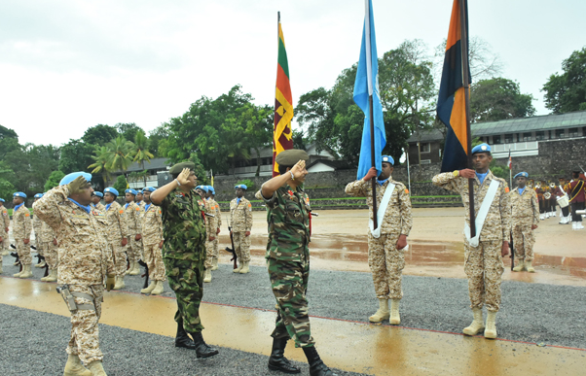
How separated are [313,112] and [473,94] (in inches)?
678

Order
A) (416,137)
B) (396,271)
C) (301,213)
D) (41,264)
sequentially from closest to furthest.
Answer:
(301,213)
(396,271)
(41,264)
(416,137)

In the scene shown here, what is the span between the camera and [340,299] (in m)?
6.34

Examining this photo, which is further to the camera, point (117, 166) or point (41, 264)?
point (117, 166)

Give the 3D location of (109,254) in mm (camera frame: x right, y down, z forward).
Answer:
(-1791, 646, 3913)

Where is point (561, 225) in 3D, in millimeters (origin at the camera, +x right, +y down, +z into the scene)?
(10353, 1475, 15951)

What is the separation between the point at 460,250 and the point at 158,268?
7.84 meters

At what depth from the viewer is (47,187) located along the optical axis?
47.5 metres

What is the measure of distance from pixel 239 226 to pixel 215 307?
3487 millimetres

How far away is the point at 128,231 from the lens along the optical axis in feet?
33.0

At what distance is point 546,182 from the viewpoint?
31627mm

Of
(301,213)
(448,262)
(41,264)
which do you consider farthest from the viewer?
(41,264)

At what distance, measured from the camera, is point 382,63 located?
128ft

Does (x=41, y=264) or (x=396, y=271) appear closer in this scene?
(x=396, y=271)

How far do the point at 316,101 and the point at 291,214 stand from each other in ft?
148

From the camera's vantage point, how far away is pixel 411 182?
35.2m

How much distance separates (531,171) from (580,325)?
116 ft

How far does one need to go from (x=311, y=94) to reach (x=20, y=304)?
42.4 m

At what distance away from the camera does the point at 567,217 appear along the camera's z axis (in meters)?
16.8

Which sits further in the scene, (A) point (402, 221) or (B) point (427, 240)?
(B) point (427, 240)

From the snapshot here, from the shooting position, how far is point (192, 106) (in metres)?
48.9

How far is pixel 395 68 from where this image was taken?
1485 inches

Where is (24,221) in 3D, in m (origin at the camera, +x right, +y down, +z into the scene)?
(-7.24, 0.89, 10.79)
